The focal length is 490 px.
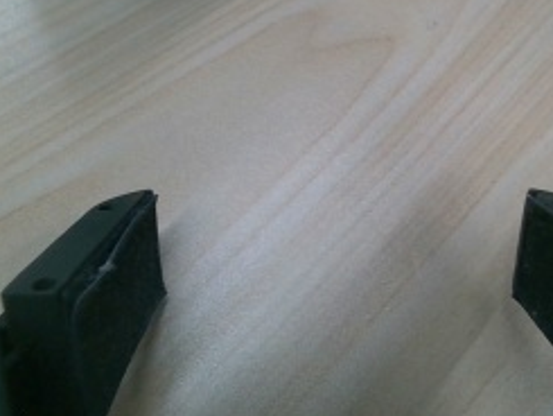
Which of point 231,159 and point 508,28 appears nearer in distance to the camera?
point 231,159

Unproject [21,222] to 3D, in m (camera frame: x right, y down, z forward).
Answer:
(-0.056, 0.003, 0.108)

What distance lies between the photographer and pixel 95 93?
0.12 meters

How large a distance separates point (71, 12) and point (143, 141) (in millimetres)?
47

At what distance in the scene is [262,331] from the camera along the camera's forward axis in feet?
0.34

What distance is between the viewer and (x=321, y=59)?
0.13 metres

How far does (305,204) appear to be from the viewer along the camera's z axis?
115 millimetres

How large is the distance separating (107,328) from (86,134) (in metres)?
0.06

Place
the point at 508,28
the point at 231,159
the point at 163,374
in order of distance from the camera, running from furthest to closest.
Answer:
the point at 508,28 → the point at 231,159 → the point at 163,374

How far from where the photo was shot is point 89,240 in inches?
2.83

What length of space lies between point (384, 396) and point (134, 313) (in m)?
0.05

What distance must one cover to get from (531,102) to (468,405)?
0.273 ft

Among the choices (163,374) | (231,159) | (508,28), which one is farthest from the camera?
(508,28)

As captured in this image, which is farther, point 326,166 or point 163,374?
point 326,166

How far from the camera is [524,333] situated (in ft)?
0.35

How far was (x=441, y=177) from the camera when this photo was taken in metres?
0.12

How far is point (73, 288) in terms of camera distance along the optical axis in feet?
0.21

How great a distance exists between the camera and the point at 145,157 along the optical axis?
0.384 ft

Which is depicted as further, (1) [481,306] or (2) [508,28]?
(2) [508,28]

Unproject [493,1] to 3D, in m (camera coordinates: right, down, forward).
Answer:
(0.068, -0.065, 0.148)

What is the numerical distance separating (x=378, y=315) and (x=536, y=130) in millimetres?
69

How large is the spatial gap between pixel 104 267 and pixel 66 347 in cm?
1.2

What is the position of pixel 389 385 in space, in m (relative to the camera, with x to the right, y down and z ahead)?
(0.023, 0.036, 0.100)
